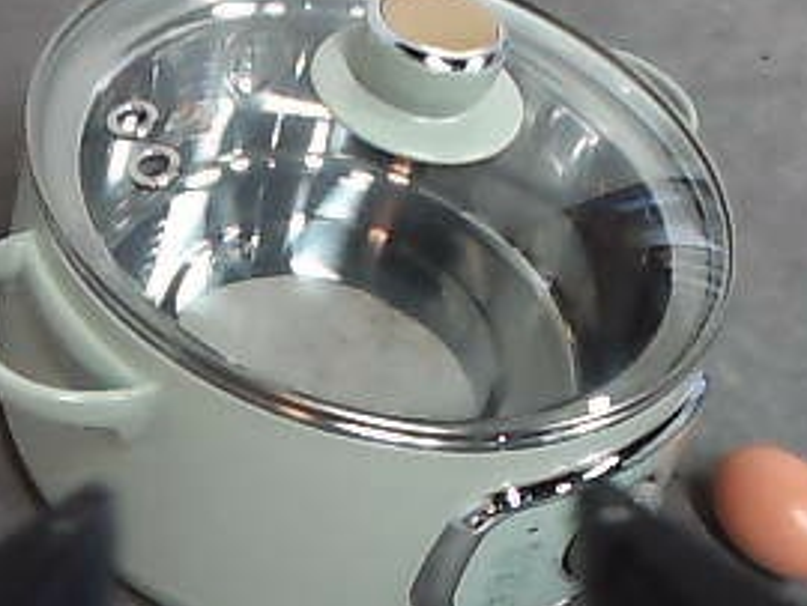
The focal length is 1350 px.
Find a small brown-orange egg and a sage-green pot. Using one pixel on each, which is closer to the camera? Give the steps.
Small brown-orange egg: at (784, 514), depth ≈ 51.4 cm
Sage-green pot: at (261, 532), depth ≈ 39.5 cm
Compare the depths: 39.5 < 51.4
Closer to the camera: sage-green pot
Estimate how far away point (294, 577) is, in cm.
40.6
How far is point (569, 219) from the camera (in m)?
0.531
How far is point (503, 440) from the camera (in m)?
0.376
